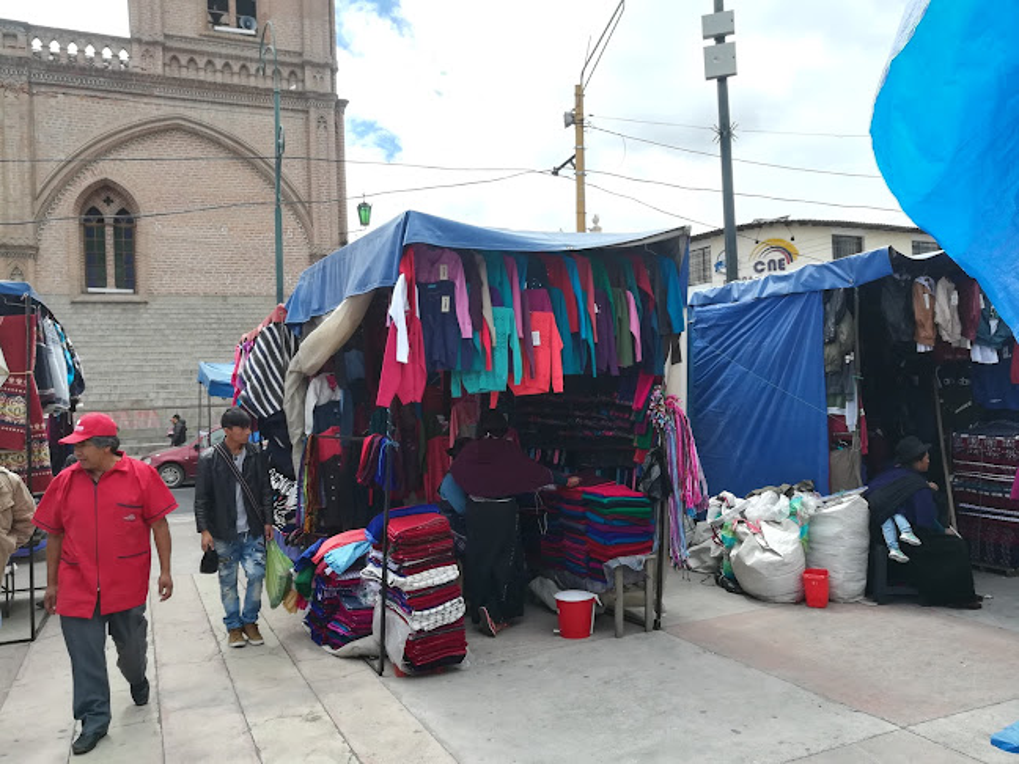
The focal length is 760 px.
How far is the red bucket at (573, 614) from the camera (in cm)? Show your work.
Opposite edges: (576, 589), (576, 639)
Actual span: about 37.1 cm
Span in pixels = 639 - 589 = 50 px
Distance from the camera = focal length * actual span / span in pixels = 760 * 37.1 / 50 = 563.9 cm
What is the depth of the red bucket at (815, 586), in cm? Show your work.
Opposite edges: (815, 568), (816, 608)
Actual span: about 33.8 cm
Span in pixels = sqrt((816 - 815)^2 + (608 - 568)^2) = 40 px
Distance from the camera = focal length * actual span / span in pixels = 760 * 33.8 / 40 = 642.2 cm
